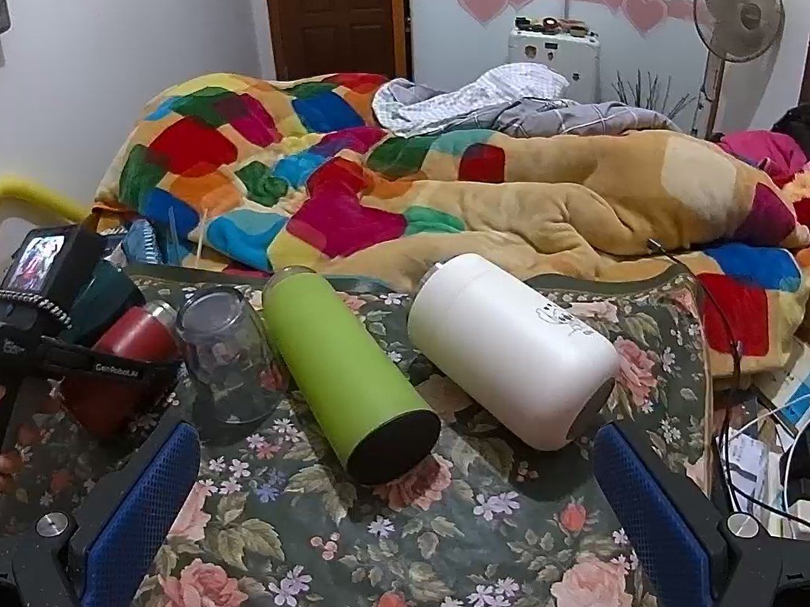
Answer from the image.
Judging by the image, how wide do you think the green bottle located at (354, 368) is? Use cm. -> 6.1 cm.
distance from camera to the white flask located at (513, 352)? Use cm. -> 26.9 cm.
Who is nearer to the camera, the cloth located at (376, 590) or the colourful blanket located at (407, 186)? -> The cloth.
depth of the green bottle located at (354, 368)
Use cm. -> 28.8 cm.
